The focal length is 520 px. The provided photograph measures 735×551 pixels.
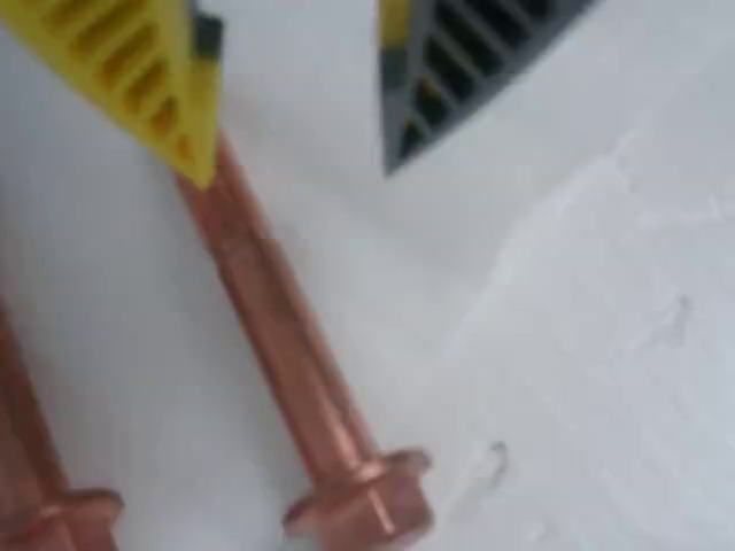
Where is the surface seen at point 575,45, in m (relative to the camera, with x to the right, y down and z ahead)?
(0.072, -0.079, 0.180)

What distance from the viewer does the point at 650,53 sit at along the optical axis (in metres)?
0.181

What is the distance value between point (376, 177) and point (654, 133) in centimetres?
9.9

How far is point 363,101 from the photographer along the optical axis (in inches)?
6.93

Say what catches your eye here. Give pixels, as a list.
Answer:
- copper bolt [299,379]

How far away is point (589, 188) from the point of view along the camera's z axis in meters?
0.181

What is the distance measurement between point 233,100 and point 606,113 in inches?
5.05

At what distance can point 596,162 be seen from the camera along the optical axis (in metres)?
0.181

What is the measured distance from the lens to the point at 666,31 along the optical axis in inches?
7.11

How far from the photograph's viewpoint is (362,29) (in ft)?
0.571

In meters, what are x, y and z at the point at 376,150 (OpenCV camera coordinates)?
(0.003, -0.042, 0.177)

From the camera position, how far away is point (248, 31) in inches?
6.77

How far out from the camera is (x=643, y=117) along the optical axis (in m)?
0.182
